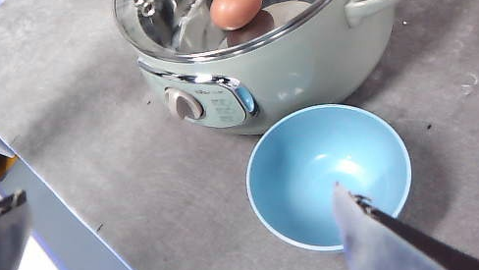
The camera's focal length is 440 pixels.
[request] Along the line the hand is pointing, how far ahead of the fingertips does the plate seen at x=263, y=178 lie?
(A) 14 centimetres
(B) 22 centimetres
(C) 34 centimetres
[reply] B
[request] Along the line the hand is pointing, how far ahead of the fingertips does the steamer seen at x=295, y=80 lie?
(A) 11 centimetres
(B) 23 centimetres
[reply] B
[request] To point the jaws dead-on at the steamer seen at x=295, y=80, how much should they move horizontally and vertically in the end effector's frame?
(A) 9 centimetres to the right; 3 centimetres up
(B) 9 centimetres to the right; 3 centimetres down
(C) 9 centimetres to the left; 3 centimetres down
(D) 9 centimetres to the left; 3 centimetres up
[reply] B
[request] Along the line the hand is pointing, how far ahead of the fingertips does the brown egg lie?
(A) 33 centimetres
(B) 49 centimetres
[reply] A
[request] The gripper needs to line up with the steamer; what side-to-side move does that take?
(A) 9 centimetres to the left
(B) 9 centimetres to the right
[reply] B
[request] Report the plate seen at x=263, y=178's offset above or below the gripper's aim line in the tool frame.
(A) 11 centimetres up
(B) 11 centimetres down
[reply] B
